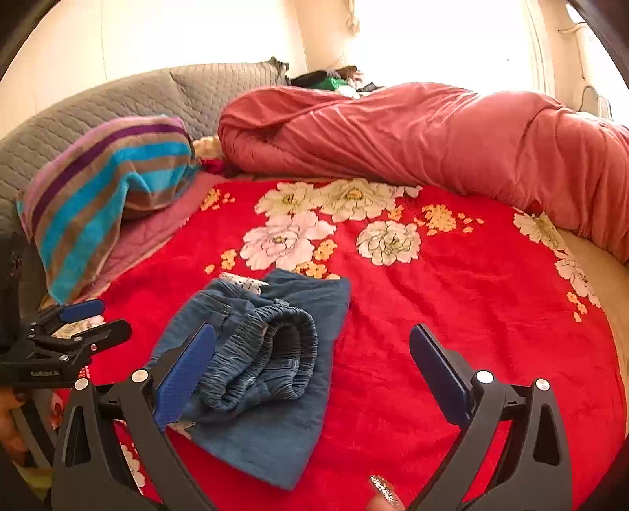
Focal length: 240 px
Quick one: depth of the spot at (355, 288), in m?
0.305 meters.

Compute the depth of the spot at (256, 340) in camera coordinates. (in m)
0.195 meters.

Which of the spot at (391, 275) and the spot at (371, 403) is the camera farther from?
The spot at (391, 275).

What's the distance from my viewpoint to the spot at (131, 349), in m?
0.258 meters.

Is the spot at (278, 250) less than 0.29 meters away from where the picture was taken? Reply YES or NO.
NO.

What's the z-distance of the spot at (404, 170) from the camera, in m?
0.476 meters.

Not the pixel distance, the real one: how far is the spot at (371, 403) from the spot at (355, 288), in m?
0.151 meters.

